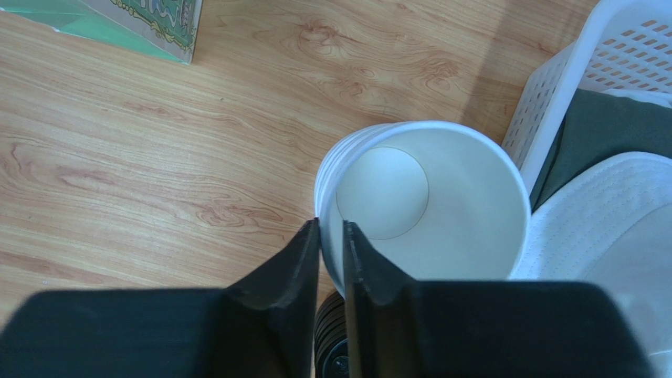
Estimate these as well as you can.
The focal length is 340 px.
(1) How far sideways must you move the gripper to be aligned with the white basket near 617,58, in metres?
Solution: Right 0.243m.
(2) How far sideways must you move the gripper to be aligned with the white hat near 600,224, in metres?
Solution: Right 0.188m.
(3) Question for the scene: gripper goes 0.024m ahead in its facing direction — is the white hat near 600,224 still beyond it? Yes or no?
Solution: Yes.
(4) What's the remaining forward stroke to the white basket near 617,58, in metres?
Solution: 0.185m.
